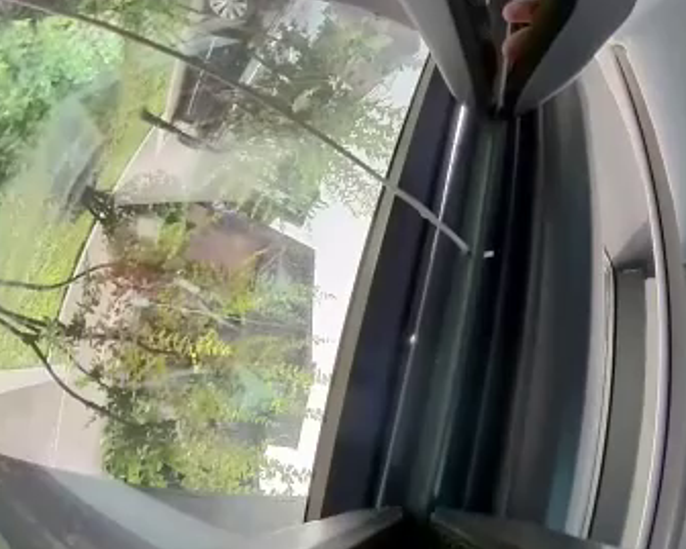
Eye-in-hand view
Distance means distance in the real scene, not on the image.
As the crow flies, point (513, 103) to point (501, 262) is 7.9 cm.
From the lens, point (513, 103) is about 12.7 cm away.
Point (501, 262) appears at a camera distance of 11.1 cm.
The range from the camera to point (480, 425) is 9.0 cm.
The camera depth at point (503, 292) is 10.6 cm.
